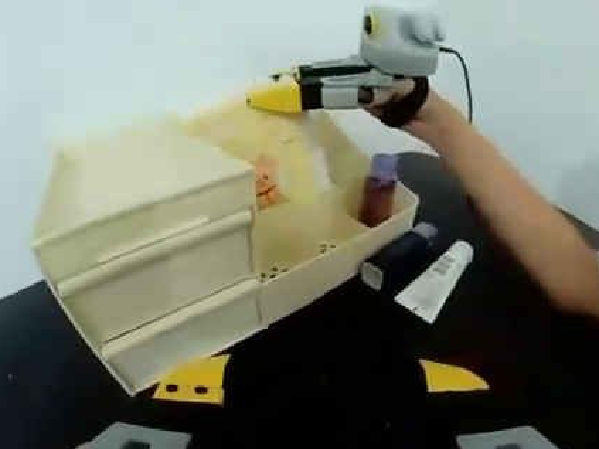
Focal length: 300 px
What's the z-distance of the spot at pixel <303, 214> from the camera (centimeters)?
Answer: 32.2 centimeters
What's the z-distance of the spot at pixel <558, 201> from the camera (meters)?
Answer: 0.458 meters
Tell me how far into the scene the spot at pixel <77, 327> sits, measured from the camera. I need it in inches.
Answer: 5.2 inches
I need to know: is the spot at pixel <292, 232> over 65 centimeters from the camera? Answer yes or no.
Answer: no
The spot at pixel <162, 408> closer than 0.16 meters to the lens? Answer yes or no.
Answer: yes
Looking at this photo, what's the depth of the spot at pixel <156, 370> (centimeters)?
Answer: 18.8 centimeters
